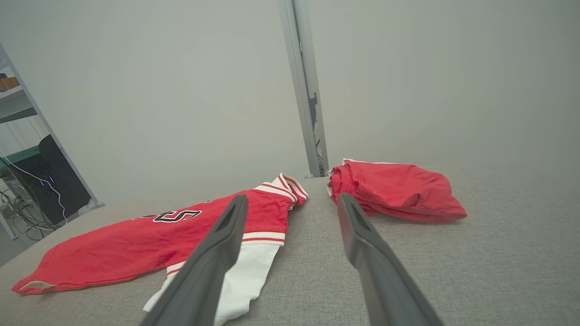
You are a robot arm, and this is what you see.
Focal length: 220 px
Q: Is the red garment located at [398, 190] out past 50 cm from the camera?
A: No
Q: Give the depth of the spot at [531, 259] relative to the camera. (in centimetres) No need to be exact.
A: 20 cm
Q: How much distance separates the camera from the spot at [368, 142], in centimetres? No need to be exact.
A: 71 cm
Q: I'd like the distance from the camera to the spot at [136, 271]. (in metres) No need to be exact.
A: 0.29 m
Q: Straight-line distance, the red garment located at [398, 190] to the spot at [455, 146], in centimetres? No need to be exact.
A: 54 cm
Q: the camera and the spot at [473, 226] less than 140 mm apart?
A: No
